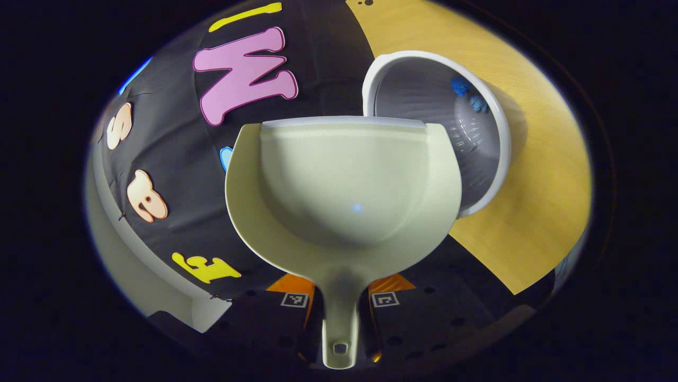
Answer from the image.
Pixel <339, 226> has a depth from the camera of 6.1 inches.
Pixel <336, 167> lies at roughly 6.0 inches from the camera.
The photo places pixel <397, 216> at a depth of 5.9 inches.
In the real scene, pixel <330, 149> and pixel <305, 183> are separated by 1.7 inches, point to point.
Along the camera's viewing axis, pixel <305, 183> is 6.1 inches out.
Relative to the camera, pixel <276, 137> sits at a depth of 6.1 inches.
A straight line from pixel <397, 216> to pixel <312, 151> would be 4.2 inches long.
